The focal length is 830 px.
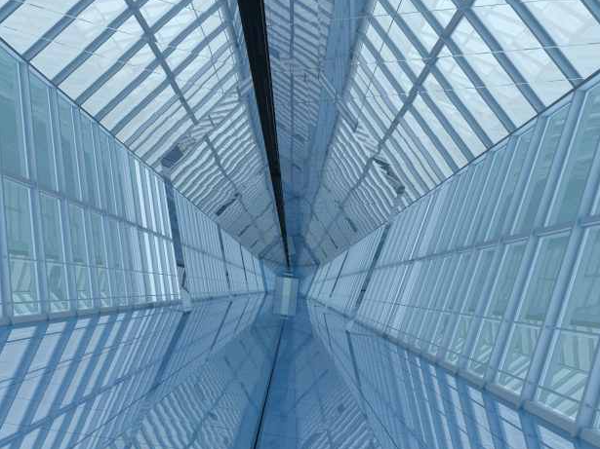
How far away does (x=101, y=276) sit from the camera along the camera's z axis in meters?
32.8

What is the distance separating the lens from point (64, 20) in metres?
10.7

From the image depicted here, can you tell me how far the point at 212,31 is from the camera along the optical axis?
8.98 m

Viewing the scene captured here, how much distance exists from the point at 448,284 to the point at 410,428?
1128 centimetres

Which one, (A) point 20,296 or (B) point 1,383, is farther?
(A) point 20,296

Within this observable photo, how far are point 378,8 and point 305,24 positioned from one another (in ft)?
2.60

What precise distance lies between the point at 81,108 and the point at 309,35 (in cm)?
1169

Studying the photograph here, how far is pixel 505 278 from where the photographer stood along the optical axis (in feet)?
85.6

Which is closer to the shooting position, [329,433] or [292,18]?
[329,433]

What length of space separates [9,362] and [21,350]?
1.25 meters

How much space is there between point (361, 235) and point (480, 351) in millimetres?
19424

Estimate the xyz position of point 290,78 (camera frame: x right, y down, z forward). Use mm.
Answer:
(-114, -1882, 10710)

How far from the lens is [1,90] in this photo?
32691 millimetres

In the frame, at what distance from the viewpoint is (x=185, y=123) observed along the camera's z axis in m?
16.4

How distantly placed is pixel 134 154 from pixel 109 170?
11675mm

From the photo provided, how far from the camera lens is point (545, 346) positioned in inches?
424

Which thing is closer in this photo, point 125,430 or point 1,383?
point 125,430

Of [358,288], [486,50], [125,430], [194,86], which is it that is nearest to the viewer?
[125,430]

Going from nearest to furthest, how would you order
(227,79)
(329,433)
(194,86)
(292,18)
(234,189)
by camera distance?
(329,433), (292,18), (227,79), (194,86), (234,189)

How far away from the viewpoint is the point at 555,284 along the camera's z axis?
1081 centimetres

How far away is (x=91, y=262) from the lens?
1876 cm

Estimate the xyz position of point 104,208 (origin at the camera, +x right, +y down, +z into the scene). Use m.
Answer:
(-4.86, -0.38, 20.84)

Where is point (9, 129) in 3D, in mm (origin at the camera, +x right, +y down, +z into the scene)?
(-11273, -3574, 31477)
